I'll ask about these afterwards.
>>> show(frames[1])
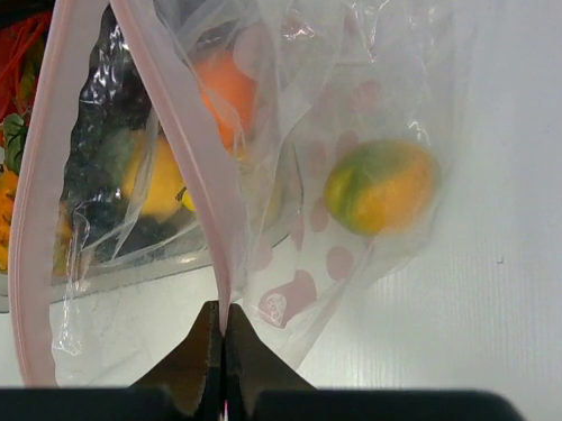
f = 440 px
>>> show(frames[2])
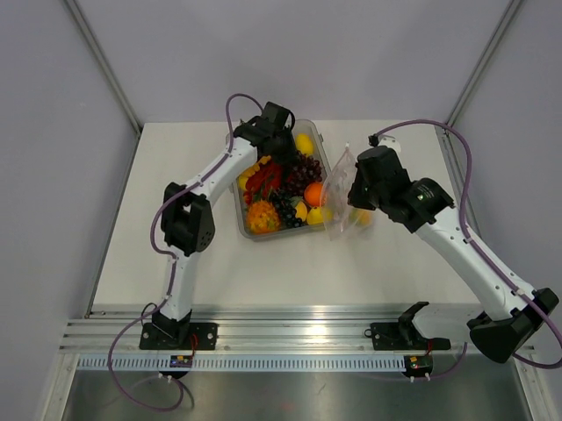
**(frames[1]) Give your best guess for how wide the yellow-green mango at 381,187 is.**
3.5 in

